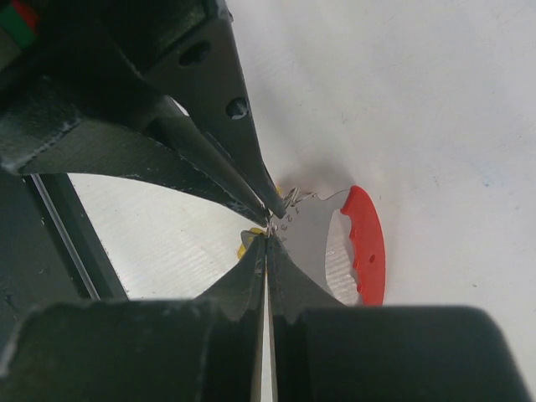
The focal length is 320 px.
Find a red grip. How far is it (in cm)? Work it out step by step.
Pixel: (365, 234)
Opposite edges: (354, 248), (382, 242)
Apparent size = sqrt((382 - 354)**2 + (248 - 242)**2) = 29 px
Real size ~ 2.3 cm
Depth = focal length * real size / apparent size = 320 * 2.3 / 29 = 25.4 cm
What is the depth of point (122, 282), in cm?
27.5
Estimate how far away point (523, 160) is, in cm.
24.4
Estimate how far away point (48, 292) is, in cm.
27.9
